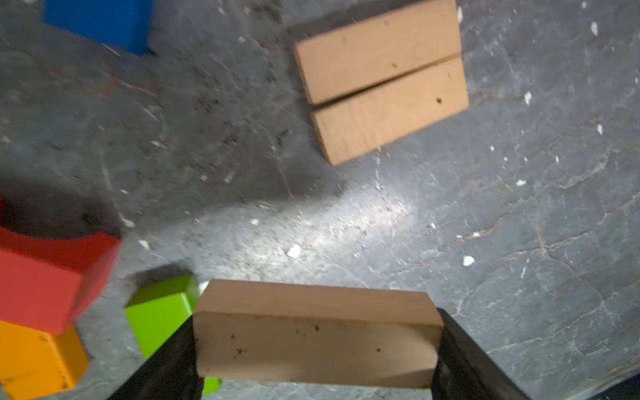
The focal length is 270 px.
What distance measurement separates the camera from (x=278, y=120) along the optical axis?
5.09 inches

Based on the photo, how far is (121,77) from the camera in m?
0.11

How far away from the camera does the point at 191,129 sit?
0.12 m

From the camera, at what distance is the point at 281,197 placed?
14.2 centimetres

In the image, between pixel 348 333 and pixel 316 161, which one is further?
pixel 316 161

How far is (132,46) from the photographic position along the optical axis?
0.10 meters

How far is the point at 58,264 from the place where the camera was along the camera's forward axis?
10.5 centimetres

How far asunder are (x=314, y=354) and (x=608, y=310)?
0.26 m

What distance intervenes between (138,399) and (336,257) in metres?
0.11

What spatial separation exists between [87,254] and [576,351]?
33.0 cm

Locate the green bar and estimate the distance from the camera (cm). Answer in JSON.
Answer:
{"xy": [159, 314], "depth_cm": 13.4}

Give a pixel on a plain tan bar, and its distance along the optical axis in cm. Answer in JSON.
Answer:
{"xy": [317, 335], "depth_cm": 8.3}

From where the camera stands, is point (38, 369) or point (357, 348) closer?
point (357, 348)

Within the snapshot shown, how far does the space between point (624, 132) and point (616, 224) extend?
61 mm

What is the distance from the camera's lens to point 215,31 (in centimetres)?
11.3

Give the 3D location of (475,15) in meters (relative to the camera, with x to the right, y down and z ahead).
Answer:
(0.080, -0.089, 0.130)

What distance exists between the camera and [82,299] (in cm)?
11.7

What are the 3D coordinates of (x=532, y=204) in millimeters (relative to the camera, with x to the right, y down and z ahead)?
(135, 2, 172)

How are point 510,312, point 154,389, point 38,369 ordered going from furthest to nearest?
point 510,312, point 38,369, point 154,389
